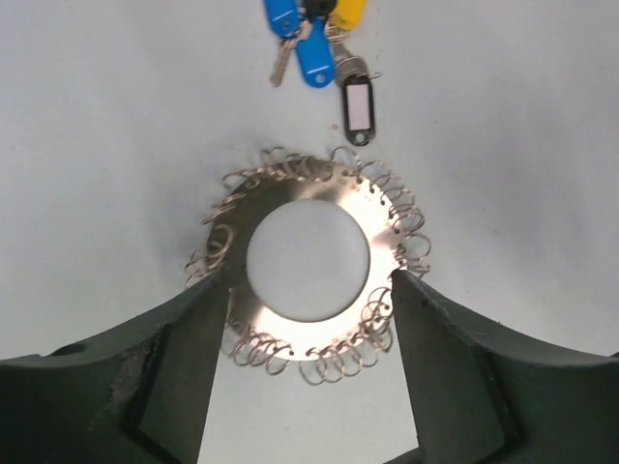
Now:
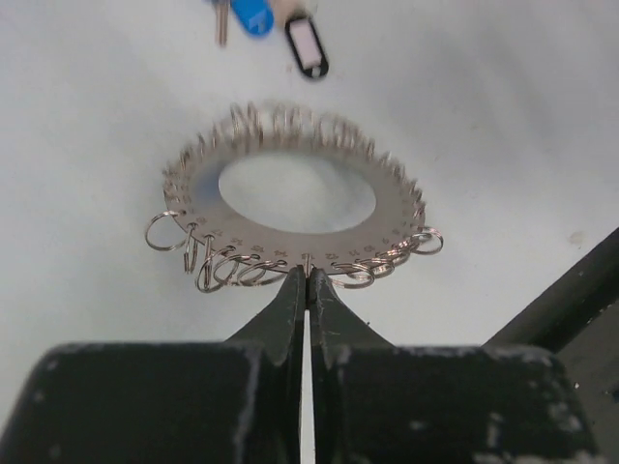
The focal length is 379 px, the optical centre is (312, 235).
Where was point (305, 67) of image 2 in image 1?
[351, 129]
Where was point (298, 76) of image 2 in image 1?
[343, 136]
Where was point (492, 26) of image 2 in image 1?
[544, 135]
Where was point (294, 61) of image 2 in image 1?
[343, 121]
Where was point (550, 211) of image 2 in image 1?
[542, 326]
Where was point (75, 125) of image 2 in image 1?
[112, 130]
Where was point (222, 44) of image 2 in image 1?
[276, 86]
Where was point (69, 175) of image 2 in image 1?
[94, 178]
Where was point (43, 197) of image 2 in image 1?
[63, 194]
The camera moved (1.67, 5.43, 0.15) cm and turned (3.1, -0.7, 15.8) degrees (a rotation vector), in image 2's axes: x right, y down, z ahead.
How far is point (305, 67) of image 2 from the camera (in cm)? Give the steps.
In image 1: (351, 129)
Lens distortion: small
With the camera's turn undone = (351, 129) rotated by (-3.1, 0.7, -15.8) degrees = (328, 143)
Shift in y = 143 - 67 = 76 px
Pixels from centre = 143 - 235 = -92 px
Depth = (focal length * move down - pixels from centre * move ahead) / shift = (379 * 5.43 - (-92) * 0.15) / 76 = (2057.97 - (-13.8)) / 76 = 2071.77 / 76 = 27.3 cm
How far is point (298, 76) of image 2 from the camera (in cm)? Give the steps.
In image 1: (343, 136)
Lens distortion: small
With the camera's turn undone = (343, 136) rotated by (-3.1, 0.7, -15.8) degrees = (322, 152)
Shift in y = 152 - 76 = 76 px
Pixels from centre = 152 - 235 = -83 px
Depth = (focal length * move down - pixels from centre * move ahead) / shift = (379 * 5.43 - (-83) * 0.15) / 76 = (2057.97 - (-12.45)) / 76 = 2070.42 / 76 = 27.2 cm
